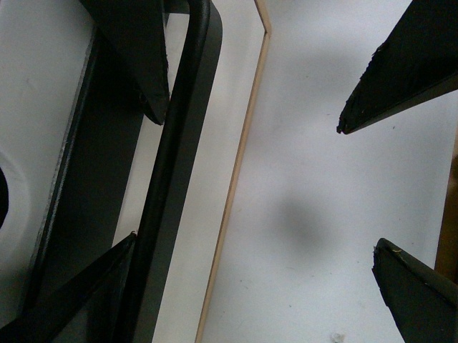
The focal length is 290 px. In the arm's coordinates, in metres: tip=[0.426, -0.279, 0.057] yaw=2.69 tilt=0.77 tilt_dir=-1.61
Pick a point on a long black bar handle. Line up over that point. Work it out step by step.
Long black bar handle: at (175, 164)
Spot straight below the gripper: (300, 229)
Gap right in the image ~ -0.016 m
Gap up in the image ~ 0.021 m
Image right, in the arm's axes = (cos(yaw), sin(yaw)) = (cos(2.69), sin(2.69)) = (-0.900, 0.436)
Image up, in the arm's axes = (-sin(yaw), cos(yaw)) = (-0.436, -0.900)
Move = gap right * image right + gap up * image up = -0.016 * (-0.900, 0.436) + 0.021 * (-0.436, -0.900) = (0.005, -0.026) m
Target = tip + move = (0.426, -0.279) + (0.005, -0.026) = (0.431, -0.305) m
Distance to move = sqrt(0.005**2 + (-0.026)**2) = 0.026 m
Lined up before the move (within 0.02 m)? 0.026 >= 0.02, so no
